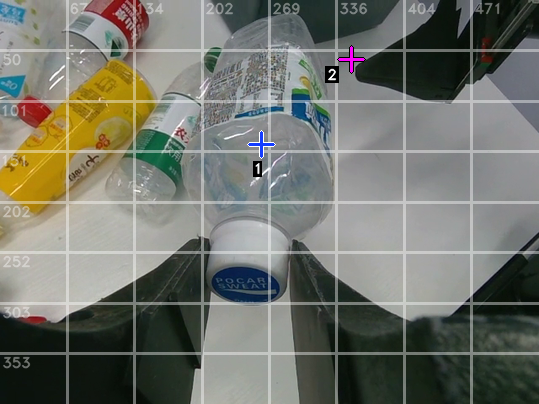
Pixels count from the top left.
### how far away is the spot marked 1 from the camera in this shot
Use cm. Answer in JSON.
{"result_cm": 14.7}

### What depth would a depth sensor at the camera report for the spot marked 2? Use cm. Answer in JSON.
{"result_cm": 56.1}

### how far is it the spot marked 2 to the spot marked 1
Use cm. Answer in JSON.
{"result_cm": 47.4}

